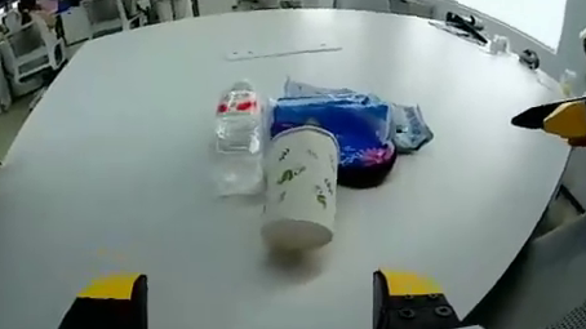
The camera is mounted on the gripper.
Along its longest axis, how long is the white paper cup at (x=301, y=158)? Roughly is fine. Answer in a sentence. Physically, the white paper cup at (x=301, y=158) is about 4 inches in length.
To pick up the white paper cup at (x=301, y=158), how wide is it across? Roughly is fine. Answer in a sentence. The real-world width of the white paper cup at (x=301, y=158) is close to 2 inches.
